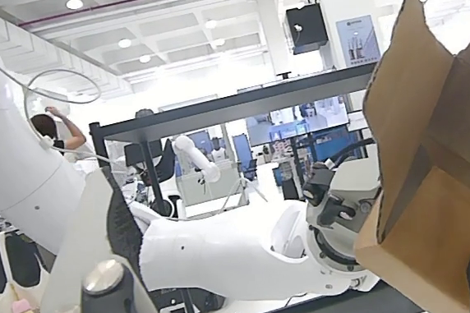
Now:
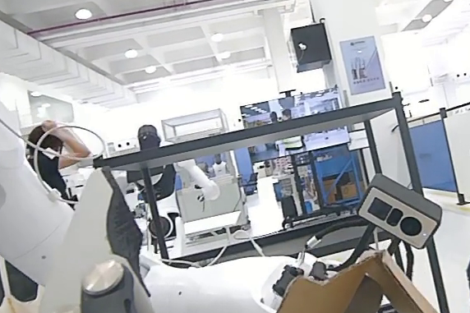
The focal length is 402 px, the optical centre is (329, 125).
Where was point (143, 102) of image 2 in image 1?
[139, 92]
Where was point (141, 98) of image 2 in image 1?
[137, 89]
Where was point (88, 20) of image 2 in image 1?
[79, 9]
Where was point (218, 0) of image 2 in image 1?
out of view
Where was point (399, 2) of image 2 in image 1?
out of view
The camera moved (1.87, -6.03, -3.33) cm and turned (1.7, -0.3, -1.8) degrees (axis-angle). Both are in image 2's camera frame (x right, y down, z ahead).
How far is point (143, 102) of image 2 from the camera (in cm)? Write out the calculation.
Same point in image 1: (139, 92)
Lens distortion: small
Without the rotation = (139, 92) rotated by (-1.7, 0.3, 1.8) degrees = (143, 98)
Shift in y = 98 − 102 = -4 px, too small to triangulate
Depth by eye ≈ 612.4 cm
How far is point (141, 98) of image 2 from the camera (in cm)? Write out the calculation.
Same point in image 1: (137, 89)
Lens distortion: small
Without the rotation = (137, 89) rotated by (-1.7, 0.3, 1.8) degrees = (141, 95)
Shift in y = 95 − 98 = -3 px, too small to triangulate
Depth by eye ≈ 612.5 cm
